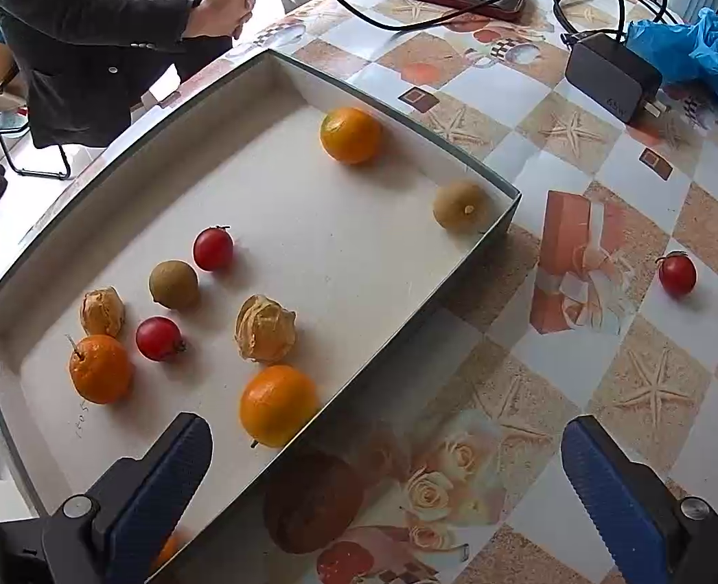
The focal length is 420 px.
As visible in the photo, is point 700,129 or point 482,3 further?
point 482,3

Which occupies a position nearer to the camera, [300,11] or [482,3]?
[482,3]

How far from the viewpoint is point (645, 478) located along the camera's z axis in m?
0.069

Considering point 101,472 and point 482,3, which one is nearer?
point 101,472

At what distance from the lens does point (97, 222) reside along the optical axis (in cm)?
24.6

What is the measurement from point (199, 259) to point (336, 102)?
0.427 feet

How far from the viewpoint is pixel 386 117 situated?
0.229 m

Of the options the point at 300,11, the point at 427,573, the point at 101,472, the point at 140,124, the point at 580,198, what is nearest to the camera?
the point at 427,573

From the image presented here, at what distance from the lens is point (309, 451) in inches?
7.31

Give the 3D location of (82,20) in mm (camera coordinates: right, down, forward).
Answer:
(-515, -492, 530)

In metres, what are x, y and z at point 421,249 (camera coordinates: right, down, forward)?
(0.033, -0.022, 0.221)

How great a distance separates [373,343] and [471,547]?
0.353ft

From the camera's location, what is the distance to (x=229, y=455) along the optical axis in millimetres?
185

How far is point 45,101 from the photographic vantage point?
0.707 metres

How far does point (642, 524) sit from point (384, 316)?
0.158 metres

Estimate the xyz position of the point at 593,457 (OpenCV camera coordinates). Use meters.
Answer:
(0.054, 0.039, 0.083)

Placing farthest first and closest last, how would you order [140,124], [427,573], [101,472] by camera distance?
[140,124] → [101,472] → [427,573]

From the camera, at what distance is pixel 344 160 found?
239 millimetres

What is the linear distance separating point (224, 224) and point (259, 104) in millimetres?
106

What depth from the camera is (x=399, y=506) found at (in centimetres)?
17.1

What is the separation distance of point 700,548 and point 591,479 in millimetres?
38

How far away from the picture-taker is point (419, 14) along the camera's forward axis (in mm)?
324

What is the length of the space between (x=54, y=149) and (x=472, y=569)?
5.341ft
